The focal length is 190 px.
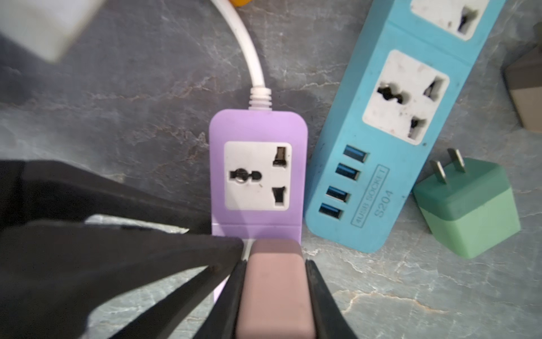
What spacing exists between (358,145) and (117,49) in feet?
0.480

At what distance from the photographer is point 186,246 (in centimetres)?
7.1

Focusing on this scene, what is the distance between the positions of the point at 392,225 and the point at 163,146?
5.69 inches

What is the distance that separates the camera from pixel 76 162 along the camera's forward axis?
123 millimetres

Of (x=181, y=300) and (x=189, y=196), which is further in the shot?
(x=189, y=196)

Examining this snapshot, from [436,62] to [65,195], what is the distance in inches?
6.46

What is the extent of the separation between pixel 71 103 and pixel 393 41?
0.599ft

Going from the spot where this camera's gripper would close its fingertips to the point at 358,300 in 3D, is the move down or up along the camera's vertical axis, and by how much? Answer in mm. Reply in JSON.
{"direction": "down", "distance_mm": 51}

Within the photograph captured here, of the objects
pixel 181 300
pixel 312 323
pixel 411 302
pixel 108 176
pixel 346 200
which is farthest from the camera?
pixel 411 302

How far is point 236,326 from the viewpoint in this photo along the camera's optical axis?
0.063 m

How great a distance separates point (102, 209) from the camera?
77 mm

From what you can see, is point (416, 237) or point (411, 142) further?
point (416, 237)

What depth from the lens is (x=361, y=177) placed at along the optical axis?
0.099 m

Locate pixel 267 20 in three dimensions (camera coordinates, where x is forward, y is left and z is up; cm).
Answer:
(11.2, 0.4, 7.9)

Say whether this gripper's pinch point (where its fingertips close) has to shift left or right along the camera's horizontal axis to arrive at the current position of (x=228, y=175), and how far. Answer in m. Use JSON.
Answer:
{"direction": "left", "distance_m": 0.022}

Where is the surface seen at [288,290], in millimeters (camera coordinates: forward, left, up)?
(70, -5, -43)

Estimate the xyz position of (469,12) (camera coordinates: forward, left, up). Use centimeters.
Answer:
(8.9, -9.2, 6.6)

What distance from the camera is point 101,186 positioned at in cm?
7.7

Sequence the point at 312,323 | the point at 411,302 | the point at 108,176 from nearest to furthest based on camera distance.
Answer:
the point at 312,323
the point at 108,176
the point at 411,302

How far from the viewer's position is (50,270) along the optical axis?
39 mm

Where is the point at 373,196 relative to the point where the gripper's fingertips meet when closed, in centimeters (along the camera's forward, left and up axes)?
(0.7, -5.4, 3.4)

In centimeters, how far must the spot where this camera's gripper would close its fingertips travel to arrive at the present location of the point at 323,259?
6.4

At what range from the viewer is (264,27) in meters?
0.113

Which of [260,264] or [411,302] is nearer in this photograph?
[260,264]

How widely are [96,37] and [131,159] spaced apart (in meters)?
0.068

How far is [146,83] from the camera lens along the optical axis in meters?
0.116

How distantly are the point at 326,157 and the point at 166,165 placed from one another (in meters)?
0.101
